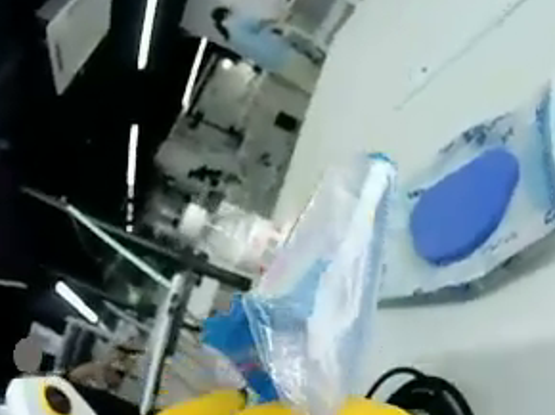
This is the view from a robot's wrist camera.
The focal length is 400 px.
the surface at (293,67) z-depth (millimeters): 3641
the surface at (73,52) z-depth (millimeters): 3083
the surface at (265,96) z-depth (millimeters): 4711
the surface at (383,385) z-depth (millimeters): 280
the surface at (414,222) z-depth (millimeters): 315
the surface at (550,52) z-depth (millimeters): 232
